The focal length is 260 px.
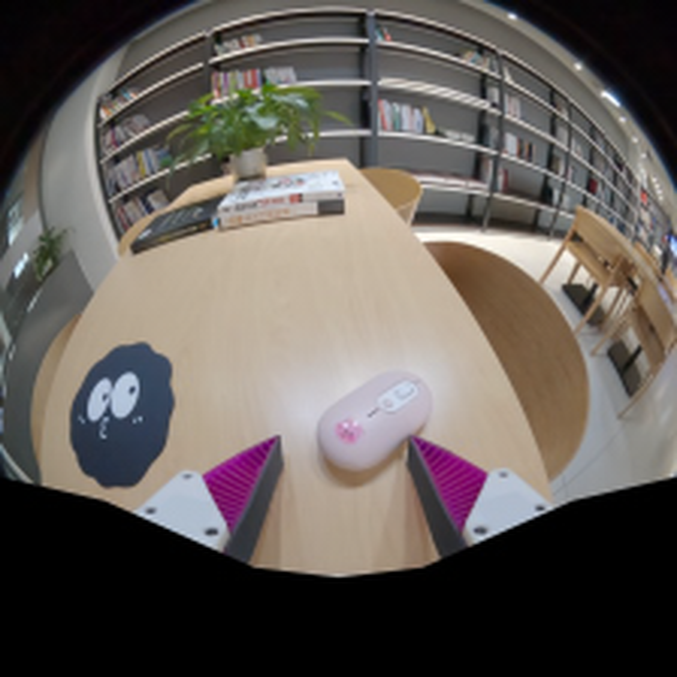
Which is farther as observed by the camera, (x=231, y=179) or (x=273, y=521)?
(x=231, y=179)

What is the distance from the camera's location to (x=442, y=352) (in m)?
0.265

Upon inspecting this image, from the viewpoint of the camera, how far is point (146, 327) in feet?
1.000

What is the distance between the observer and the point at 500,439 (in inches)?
7.71

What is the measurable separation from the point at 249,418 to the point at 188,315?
18.4cm

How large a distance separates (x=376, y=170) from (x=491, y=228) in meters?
1.855

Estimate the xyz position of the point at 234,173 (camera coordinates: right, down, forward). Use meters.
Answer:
(-0.301, -0.470, 0.606)

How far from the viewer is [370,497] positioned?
176 mm

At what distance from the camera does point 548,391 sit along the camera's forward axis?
313mm

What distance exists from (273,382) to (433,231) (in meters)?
2.243

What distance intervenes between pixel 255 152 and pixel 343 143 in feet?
4.900

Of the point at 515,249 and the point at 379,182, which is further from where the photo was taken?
the point at 515,249

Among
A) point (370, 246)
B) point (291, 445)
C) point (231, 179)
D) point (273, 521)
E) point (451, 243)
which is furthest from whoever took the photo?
point (231, 179)

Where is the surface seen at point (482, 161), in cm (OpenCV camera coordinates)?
(132.1, -162.7, 174.9)

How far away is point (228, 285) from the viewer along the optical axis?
0.353 m

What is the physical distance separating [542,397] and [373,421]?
33.8cm

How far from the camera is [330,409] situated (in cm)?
19.5

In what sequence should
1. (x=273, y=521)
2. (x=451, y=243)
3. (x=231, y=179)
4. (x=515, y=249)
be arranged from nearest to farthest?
1. (x=273, y=521)
2. (x=451, y=243)
3. (x=231, y=179)
4. (x=515, y=249)

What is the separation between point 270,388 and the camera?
0.243m

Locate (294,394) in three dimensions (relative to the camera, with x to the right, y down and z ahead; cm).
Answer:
(-4.1, 5.2, 23.9)

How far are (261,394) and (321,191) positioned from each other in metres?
0.414

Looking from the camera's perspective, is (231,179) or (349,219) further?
(231,179)

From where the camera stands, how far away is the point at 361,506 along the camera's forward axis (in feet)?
0.562
